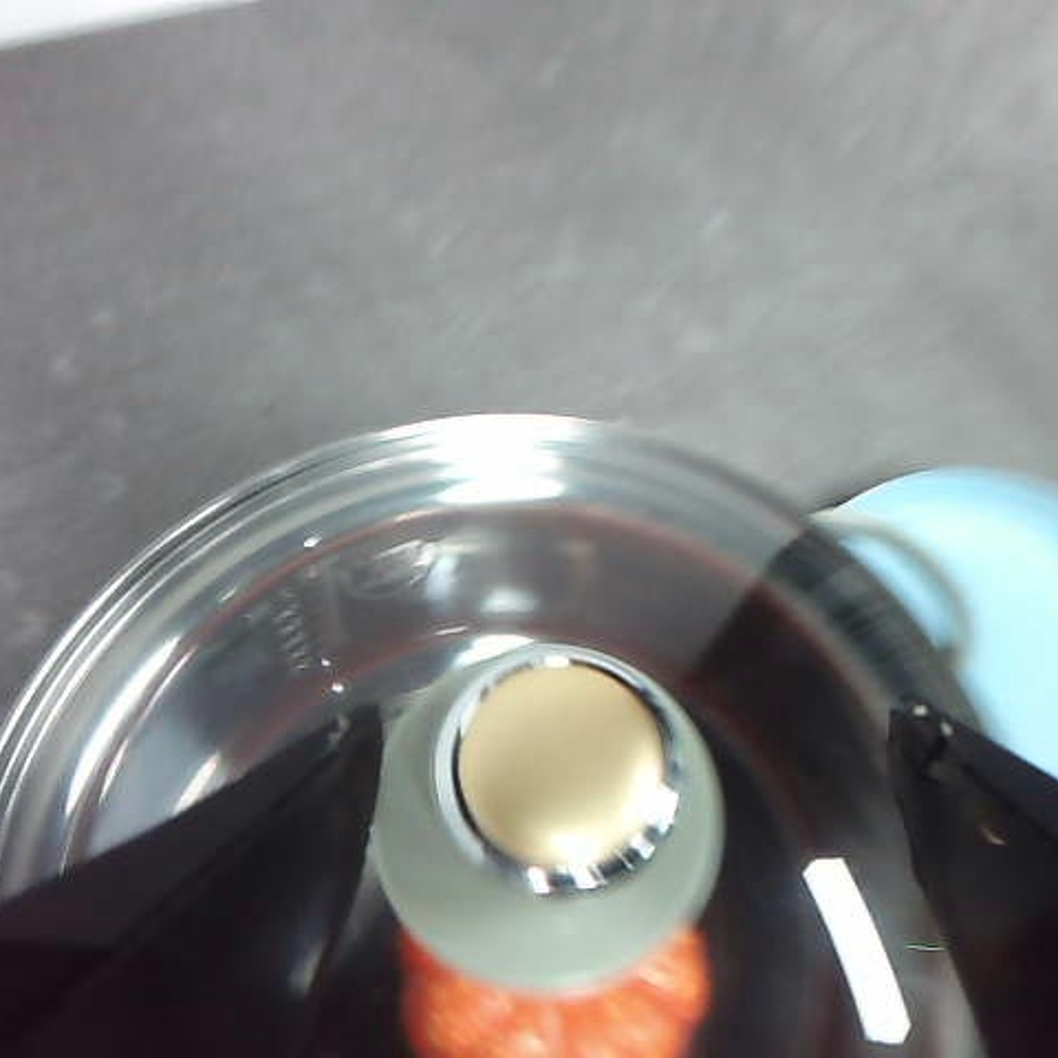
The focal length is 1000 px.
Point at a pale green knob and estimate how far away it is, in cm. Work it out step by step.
Pixel: (554, 805)
Edges: (483, 697), (648, 843)
Span in pixels = √((648 − 483)² + (843 − 697)²) = 220 px
Physical span ≈ 4.1 cm
Depth = focal length × physical span / span in pixels = 1000 × 4.1 / 220 = 18.6 cm
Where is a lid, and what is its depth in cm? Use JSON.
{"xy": [336, 620], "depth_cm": 26.9}
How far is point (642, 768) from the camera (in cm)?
18.8
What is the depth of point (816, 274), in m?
0.546
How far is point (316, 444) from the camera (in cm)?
43.7
